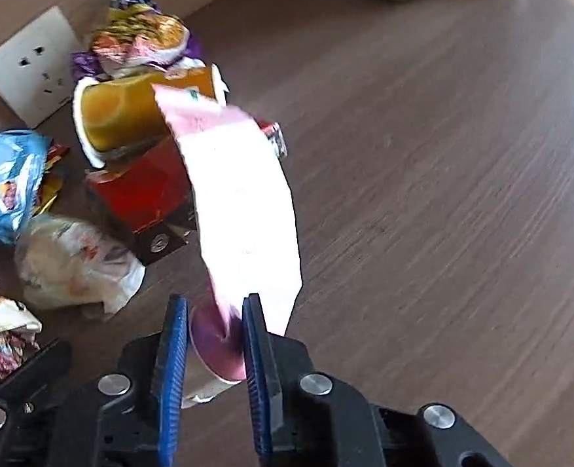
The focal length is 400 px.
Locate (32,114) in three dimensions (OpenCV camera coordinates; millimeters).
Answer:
(-224, -106, 295)

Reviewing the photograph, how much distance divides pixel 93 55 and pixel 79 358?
0.684ft

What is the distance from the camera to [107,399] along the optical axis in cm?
6.9

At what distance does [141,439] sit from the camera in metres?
0.06

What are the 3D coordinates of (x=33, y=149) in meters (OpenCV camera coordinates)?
(-0.163, -0.054, 0.220)

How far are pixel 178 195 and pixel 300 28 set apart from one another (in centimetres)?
19.8

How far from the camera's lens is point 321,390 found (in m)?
0.08

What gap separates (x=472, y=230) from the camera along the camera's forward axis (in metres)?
0.18

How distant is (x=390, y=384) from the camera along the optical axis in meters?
0.15

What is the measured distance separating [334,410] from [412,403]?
88mm

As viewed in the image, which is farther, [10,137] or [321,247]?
[10,137]

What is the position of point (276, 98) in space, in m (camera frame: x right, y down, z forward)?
(-0.005, -0.087, 0.250)

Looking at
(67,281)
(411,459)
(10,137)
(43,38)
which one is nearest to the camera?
(411,459)

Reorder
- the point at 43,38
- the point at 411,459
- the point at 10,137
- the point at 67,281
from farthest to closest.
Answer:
the point at 43,38
the point at 10,137
the point at 67,281
the point at 411,459

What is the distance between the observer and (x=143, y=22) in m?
0.25

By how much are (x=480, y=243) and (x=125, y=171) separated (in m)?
0.17

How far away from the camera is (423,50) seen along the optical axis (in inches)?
9.83

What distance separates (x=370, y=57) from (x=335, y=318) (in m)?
0.18

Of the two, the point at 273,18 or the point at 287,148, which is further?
the point at 273,18

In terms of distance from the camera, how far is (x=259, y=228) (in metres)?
0.14

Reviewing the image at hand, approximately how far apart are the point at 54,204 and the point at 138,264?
11.0cm

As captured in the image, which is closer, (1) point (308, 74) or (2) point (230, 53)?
(1) point (308, 74)

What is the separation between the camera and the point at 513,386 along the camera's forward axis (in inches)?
5.39
